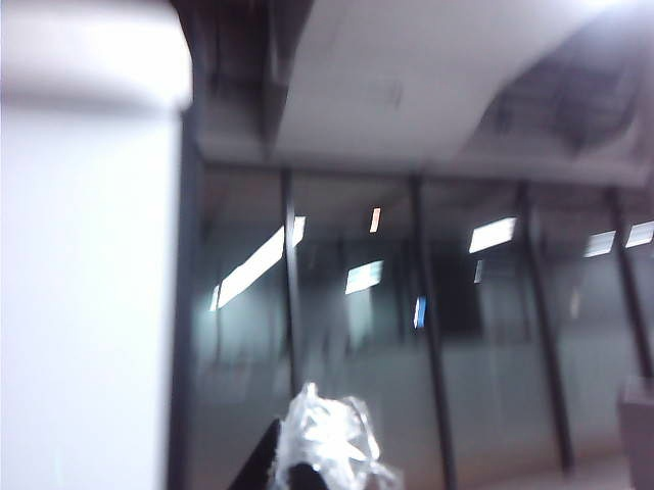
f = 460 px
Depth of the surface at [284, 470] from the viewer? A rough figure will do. About 8 cm from the camera.
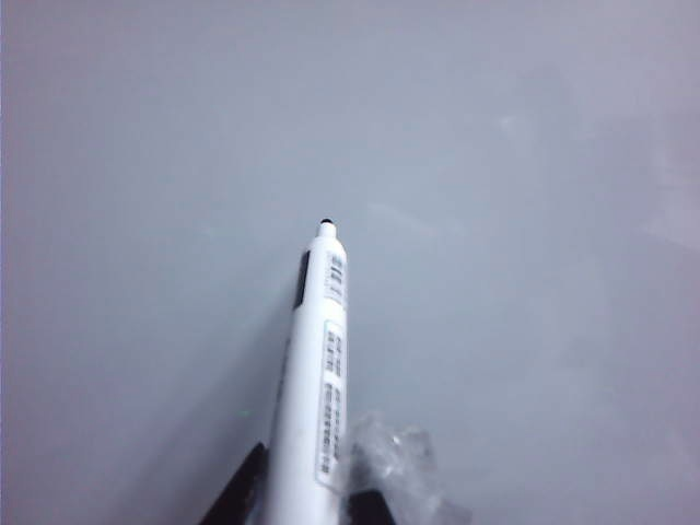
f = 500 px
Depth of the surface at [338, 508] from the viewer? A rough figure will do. About 8 cm from the camera.
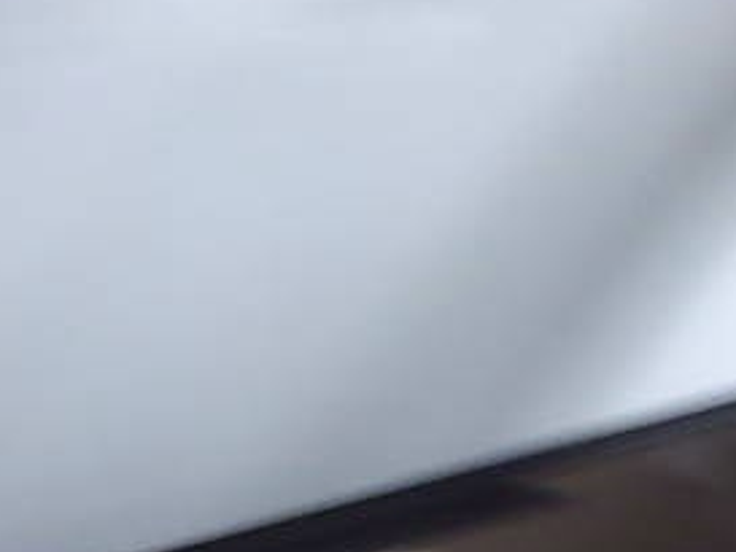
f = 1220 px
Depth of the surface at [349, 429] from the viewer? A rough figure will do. About 51 cm from the camera.
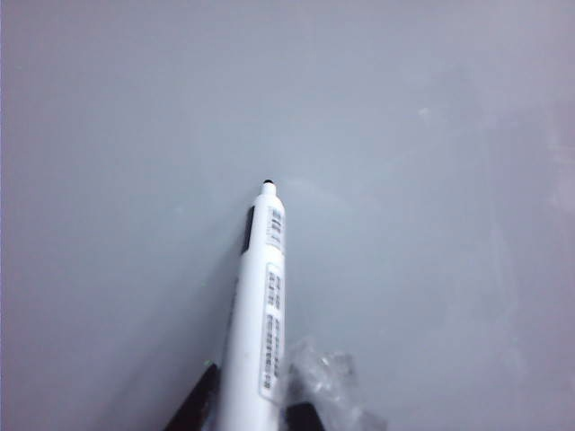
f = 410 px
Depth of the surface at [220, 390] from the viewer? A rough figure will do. About 8 cm from the camera.
